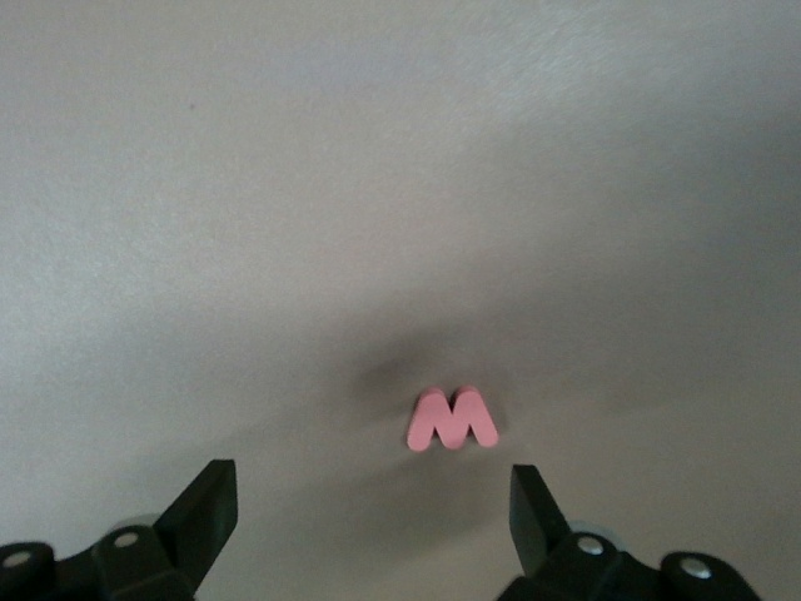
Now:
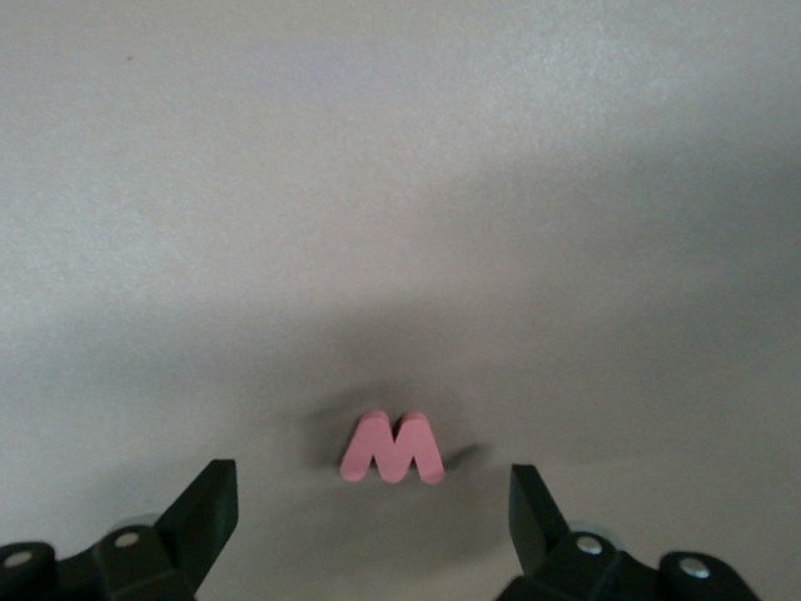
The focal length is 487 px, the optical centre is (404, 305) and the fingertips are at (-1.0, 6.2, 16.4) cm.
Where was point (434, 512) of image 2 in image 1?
[492, 472]
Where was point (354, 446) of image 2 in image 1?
[417, 421]
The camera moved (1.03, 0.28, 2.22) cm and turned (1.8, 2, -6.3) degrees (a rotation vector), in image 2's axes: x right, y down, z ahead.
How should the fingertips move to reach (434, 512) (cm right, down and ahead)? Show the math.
In image 1: (492, 472)
Lens distortion: small
Without the rotation = (492, 472) rotated by (-1.8, -2, 6.3) degrees = (456, 496)
Shift in x = 456 - 434 = 22 px
Pixels from centre = 456 - 404 = 52 px
Depth = (focal length * move right - pixels from centre * move ahead) / shift = (487 * 1.03 - 52 * 2.22) / 22 = (501.61 - 115.44) / 22 = 386.17 / 22 = 17.6 cm
Right of the camera = (x - centre x) * depth / focal length = (434 - 404) * 17.6 / 487 = 1.1 cm
Down from the camera = (y - centre y) * depth / focal length = (512 - 305) * 17.6 / 487 = 7.5 cm
Offset = (right, down, depth) - fingertips = (1.1, 7.5, 17.6) - (-1.0, 6.2, 16.4) = (2.1, 1.3, 1.2) cm
Between the fingers? maybe
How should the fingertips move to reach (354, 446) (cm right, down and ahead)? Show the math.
In image 1: (417, 421)
Lens distortion: small
Without the rotation = (417, 421) rotated by (-1.8, -2, 6.3) degrees = (386, 437)
Shift in x = 386 - 354 = 32 px
Pixels from centre = 386 - 404 = -18 px
Depth = (focal length * move right - pixels from centre * move ahead) / shift = (487 * 1.03 - (-18) * 2.22) / 32 = (501.61 - (-39.96)) / 32 = 541.57 / 32 = 16.9 cm
Right of the camera = (x - centre x) * depth / focal length = (354 - 404) * 16.9 / 487 = -1.7 cm
Down from the camera = (y - centre y) * depth / focal length = (446 - 305) * 16.9 / 487 = 4.9 cm
Offset = (right, down, depth) - fingertips = (-1.7, 4.9, 16.9) - (-1.0, 6.2, 16.4) = (-0.7, -1.3, 0.5) cm
Between the fingers? maybe
